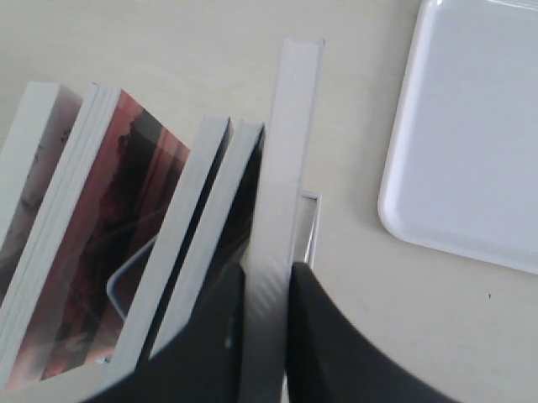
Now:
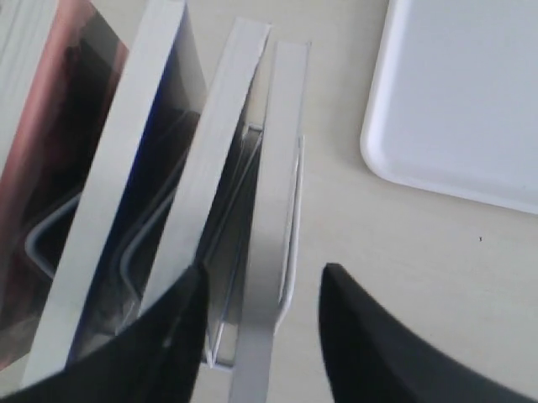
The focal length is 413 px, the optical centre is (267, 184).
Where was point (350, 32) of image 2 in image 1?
[368, 111]
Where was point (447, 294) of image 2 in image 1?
[459, 348]
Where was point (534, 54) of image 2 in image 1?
[533, 133]
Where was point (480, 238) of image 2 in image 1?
[489, 297]
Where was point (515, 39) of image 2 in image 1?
[515, 119]
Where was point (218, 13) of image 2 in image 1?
[256, 95]
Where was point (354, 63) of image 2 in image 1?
[372, 137]
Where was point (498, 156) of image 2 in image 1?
[503, 222]
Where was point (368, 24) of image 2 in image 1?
[384, 105]
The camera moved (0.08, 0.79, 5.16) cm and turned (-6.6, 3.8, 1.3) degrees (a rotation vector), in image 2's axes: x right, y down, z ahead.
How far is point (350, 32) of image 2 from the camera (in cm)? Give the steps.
Same point in image 1: (368, 111)
Lens distortion: small
With the camera's turn undone = (368, 111) rotated by (6.6, -3.8, -1.3) degrees = (340, 60)
Disparity in y = 60 − 32 = 28 px
Pixels from centre = 60 − 184 = -124 px
Depth = (focal length × move down − pixels from centre × move ahead) ÷ disparity = (413 × 0.79 − (-124) × 5.16) ÷ 28 = (326.27 − (-639.84)) ÷ 28 = 966.11 ÷ 28 = 34.5 cm
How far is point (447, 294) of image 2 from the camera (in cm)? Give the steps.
Same point in image 1: (459, 348)
Lens distortion: small
With the camera's turn undone = (459, 348) rotated by (6.6, -3.8, -1.3) degrees = (423, 288)
Disparity in x = 423 − 447 = -24 px
Pixels from centre = 423 − 267 = 156 px
Depth = (focal length × move right − pixels from centre × move ahead) ÷ disparity = (413 × 0.08 − 156 × 5.16) ÷ (-24) = (33.04 − 804.96) ÷ (-24) = -771.92 ÷ (-24) = 32.2 cm
